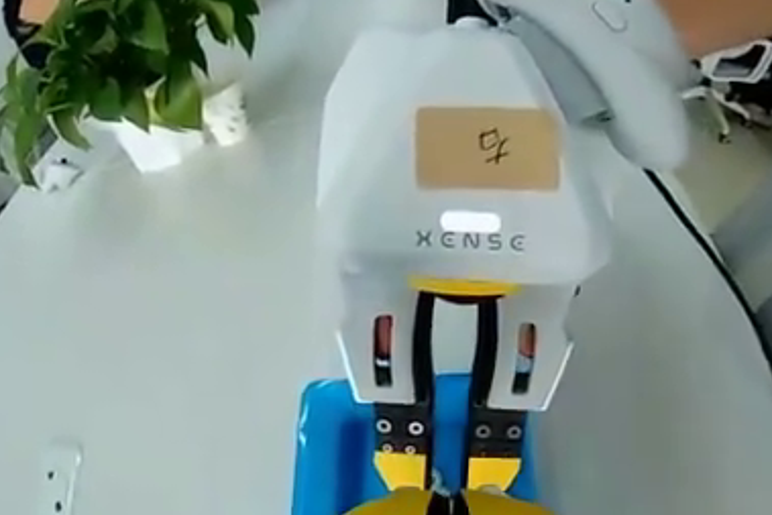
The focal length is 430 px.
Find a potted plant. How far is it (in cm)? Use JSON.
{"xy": [131, 70], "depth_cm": 32.9}
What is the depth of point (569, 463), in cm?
24.5
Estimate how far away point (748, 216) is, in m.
0.319
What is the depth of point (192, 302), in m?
0.339
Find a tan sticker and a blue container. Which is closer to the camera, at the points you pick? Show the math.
Tan sticker: pixel (469, 147), depth ~ 7.3 cm
Blue container: pixel (339, 477), depth ~ 24.1 cm
Depths: 7.3 < 24.1
Answer: tan sticker
